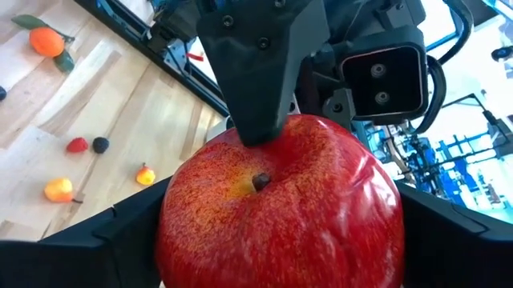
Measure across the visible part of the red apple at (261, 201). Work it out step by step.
Real span ≈ 7.0 cm
Opposite edges: (163, 201), (399, 201)
Apparent span = 399 - 163 = 236 px
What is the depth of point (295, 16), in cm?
10.1
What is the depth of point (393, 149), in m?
3.160
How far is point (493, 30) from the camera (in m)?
3.808
